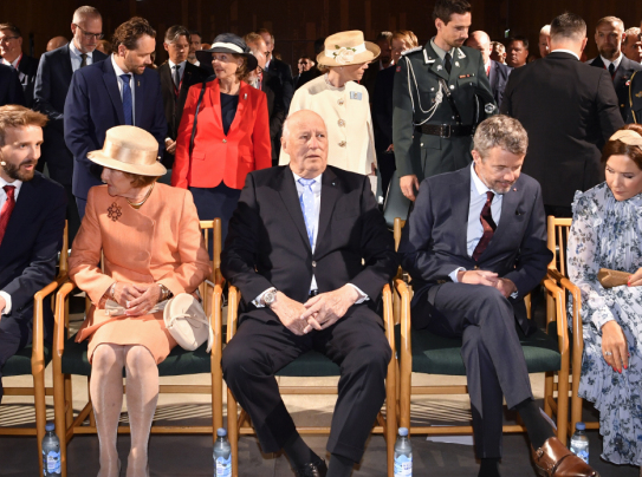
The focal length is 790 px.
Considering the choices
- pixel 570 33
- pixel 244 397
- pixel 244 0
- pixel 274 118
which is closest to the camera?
pixel 244 397

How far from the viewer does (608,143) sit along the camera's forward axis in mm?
3129

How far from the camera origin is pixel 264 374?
280 centimetres

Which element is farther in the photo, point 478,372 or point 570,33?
point 570,33

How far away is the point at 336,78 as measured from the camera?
164 inches

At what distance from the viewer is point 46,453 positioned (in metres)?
2.86

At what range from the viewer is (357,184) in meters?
3.25

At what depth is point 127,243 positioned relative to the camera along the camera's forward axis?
3.11 m

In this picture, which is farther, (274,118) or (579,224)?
(274,118)

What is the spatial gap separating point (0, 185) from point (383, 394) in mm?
1699

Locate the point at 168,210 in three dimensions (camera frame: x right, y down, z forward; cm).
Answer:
(-61, -11, 314)

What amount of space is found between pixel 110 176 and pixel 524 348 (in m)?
1.71

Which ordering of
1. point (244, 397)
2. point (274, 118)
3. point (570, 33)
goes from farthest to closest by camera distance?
point (274, 118) > point (570, 33) > point (244, 397)

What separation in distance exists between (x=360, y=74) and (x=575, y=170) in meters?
1.22

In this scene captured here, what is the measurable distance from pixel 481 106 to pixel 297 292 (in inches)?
62.6

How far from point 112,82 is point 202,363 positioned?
6.08ft

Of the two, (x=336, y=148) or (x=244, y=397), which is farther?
(x=336, y=148)

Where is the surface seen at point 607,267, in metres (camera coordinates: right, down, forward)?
(1.13, 0.11, 3.15)

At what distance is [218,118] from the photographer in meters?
4.06

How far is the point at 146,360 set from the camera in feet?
9.25

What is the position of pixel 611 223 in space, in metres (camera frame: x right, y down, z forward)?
(1.15, -0.06, 3.13)

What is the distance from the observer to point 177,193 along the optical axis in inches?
126

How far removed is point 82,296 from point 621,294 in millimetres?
4064
